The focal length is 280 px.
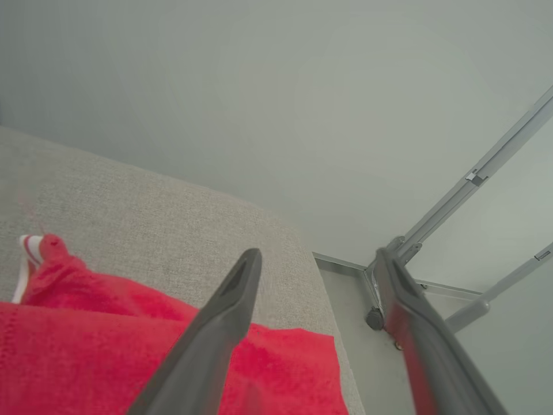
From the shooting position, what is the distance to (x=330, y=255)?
2.849ft

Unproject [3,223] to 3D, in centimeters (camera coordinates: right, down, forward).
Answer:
(-17.9, 1.1, 20.2)

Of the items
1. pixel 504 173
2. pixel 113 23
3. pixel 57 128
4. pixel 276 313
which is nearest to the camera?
pixel 276 313

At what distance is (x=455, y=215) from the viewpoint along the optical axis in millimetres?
771

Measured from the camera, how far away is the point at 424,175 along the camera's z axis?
27.81 inches

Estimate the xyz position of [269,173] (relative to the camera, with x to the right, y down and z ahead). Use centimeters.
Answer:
(-1.5, -7.7, 66.4)

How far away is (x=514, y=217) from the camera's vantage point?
784 mm

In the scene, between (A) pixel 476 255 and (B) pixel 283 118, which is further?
(A) pixel 476 255

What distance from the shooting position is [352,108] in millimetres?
583

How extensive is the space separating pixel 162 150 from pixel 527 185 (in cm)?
93.3

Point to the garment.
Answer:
[88, 357]

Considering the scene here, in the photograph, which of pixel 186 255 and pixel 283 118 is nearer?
pixel 186 255

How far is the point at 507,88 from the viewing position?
574mm

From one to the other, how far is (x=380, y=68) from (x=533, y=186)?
1.919 feet

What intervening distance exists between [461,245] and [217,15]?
0.889m

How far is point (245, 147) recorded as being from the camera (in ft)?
2.029

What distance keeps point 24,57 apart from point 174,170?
0.914 feet

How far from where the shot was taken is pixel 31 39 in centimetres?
47.6
